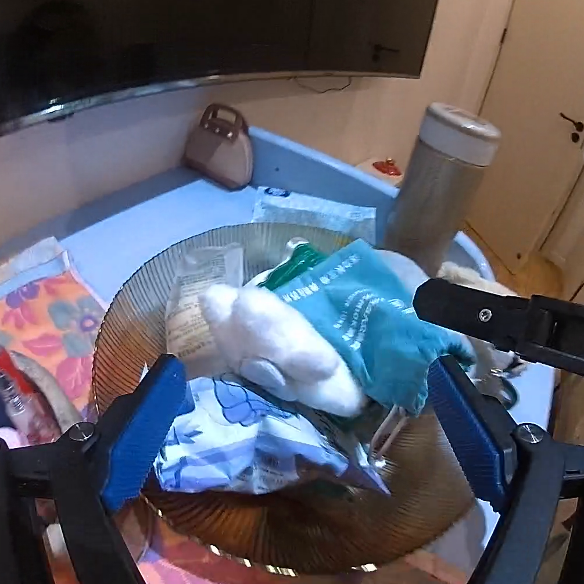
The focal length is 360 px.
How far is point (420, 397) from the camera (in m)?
0.176
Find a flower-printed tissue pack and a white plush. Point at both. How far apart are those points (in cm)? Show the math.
Flower-printed tissue pack: at (244, 444), depth ≈ 13.9 cm
White plush: at (285, 346), depth ≈ 15.4 cm
Difference in the image plane ≈ 4.6 cm
Depth difference = 15.4 - 13.9 = 1.5 cm
Total distance = √(difference in the image plane² + depth difference²) = √(4.6² + 1.5²) = 4.8 cm
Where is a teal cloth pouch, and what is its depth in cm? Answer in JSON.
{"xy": [366, 316], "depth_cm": 21.8}
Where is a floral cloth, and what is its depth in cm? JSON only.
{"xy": [40, 305], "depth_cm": 25.7}
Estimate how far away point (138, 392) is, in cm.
9.0
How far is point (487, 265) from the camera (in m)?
0.369
